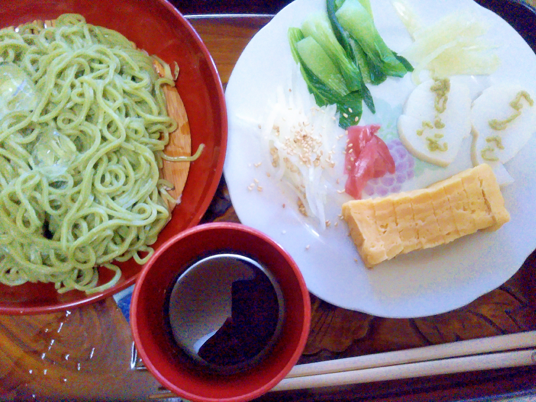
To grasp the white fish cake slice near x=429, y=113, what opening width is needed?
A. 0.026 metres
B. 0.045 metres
B
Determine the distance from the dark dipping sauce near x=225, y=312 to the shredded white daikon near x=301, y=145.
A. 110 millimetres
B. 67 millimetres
A
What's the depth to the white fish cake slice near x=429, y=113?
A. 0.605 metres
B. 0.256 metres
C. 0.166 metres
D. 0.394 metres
B
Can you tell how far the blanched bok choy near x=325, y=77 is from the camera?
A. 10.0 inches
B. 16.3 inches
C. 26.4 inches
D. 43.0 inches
A
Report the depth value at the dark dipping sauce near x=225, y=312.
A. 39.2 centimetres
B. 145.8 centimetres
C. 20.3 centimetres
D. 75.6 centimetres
C
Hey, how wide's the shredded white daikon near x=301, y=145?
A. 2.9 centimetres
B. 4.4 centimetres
B
